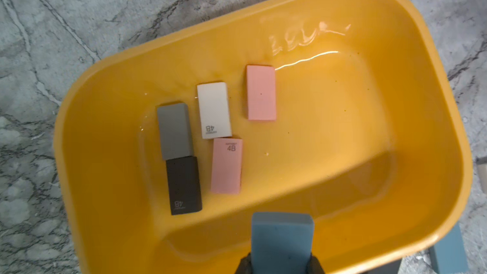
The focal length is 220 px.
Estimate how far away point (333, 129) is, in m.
0.190
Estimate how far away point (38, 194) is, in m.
0.199
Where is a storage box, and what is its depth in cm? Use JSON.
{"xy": [98, 147], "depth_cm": 15.4}
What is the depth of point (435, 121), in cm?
13.9
